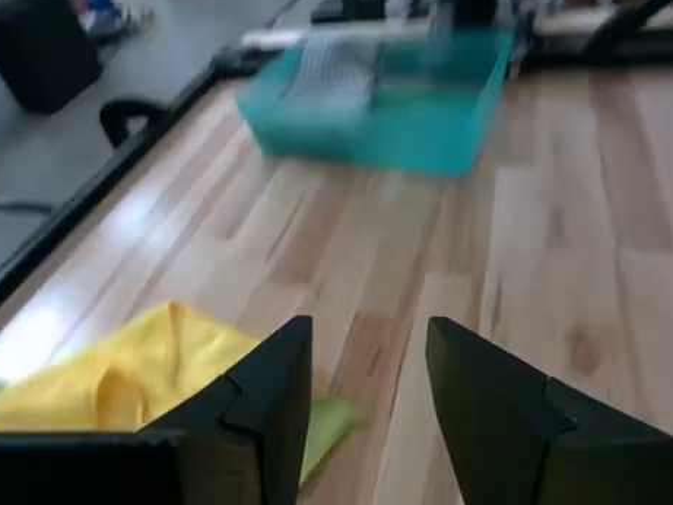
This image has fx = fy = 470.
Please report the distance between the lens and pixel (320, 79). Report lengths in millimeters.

Around 576 millimeters

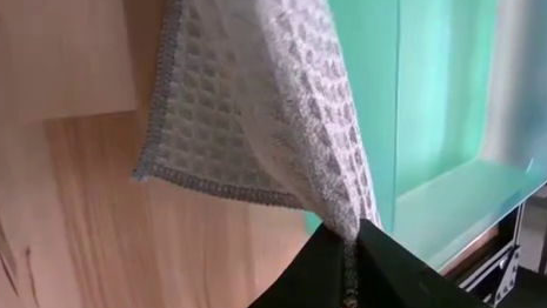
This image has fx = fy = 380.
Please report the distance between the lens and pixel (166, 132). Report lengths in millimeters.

Around 153 millimeters

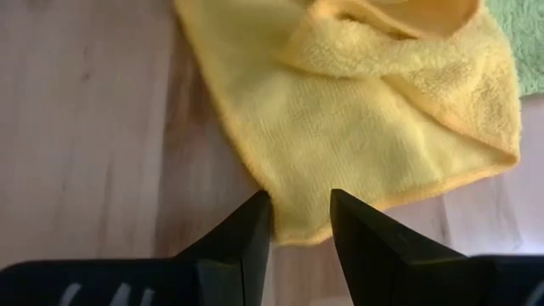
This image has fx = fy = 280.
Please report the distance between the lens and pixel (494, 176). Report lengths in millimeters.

Around 147 millimeters

